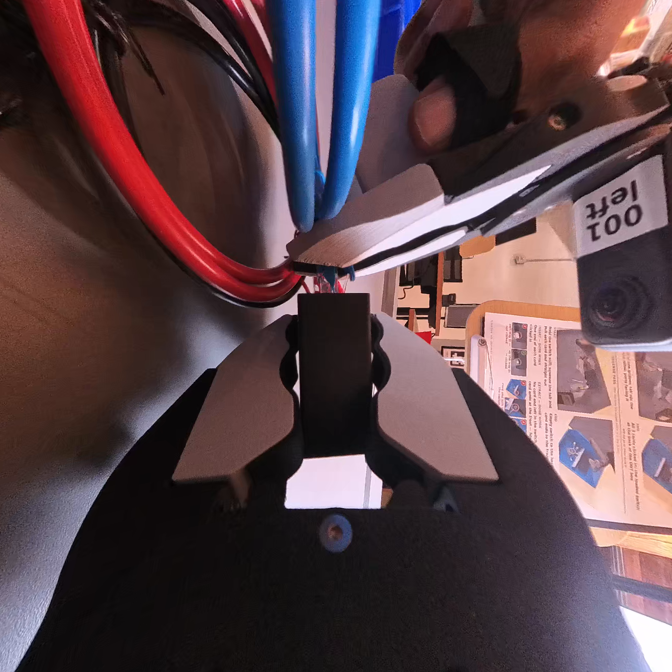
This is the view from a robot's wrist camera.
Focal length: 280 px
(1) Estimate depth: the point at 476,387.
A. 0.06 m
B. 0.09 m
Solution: B.
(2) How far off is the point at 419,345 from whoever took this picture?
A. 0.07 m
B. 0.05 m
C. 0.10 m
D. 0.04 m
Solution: C.
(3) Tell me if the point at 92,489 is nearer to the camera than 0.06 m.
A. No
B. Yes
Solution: A.
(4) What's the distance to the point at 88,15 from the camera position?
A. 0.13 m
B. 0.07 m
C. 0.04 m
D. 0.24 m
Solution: B.
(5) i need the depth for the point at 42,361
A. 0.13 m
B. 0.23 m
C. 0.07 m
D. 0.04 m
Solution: C.
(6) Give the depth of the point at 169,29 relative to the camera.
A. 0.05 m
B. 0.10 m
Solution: B.
